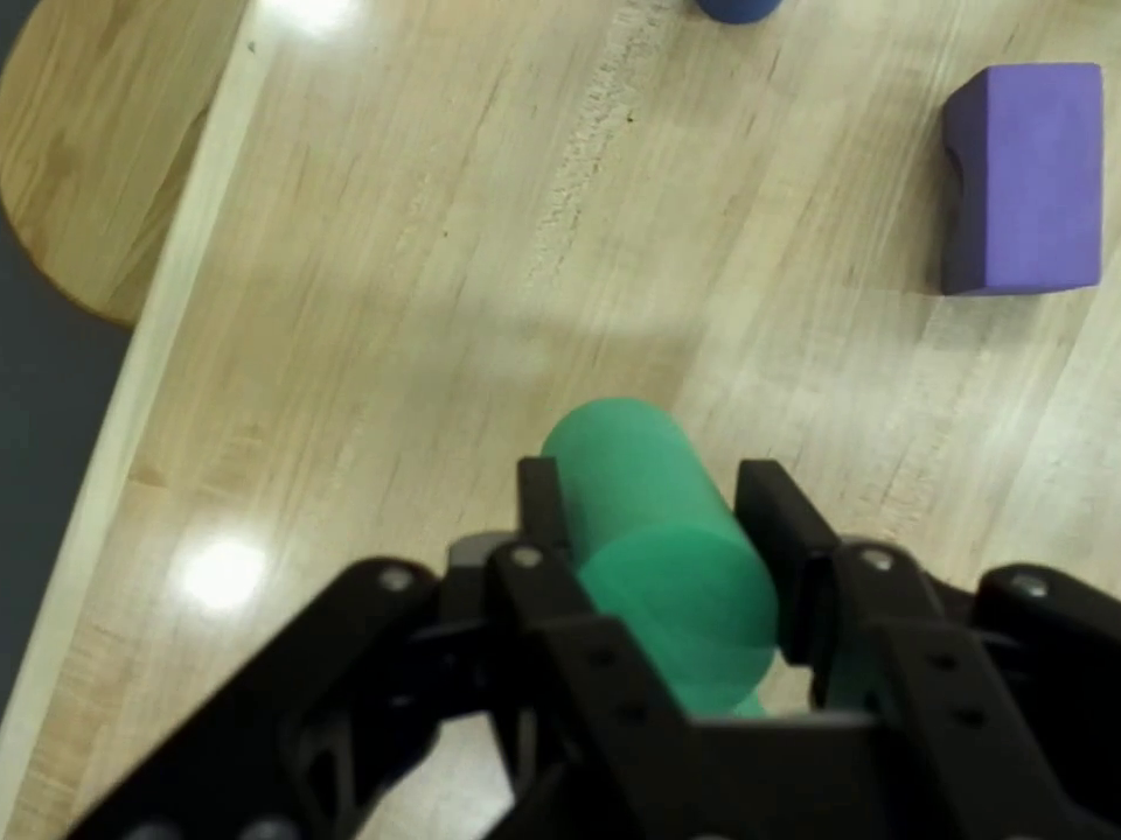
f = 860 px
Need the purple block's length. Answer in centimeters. 7.9 cm end to end.
